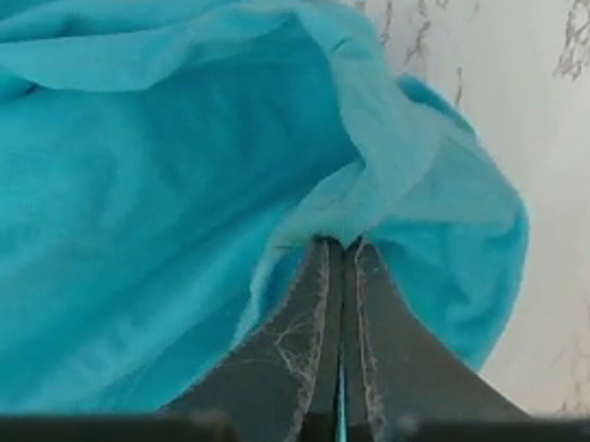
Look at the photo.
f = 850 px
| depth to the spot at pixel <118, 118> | 10.6 inches |
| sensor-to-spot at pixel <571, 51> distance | 13.8 inches |
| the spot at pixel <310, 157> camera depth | 11.6 inches |
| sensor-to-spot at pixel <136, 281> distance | 11.3 inches |
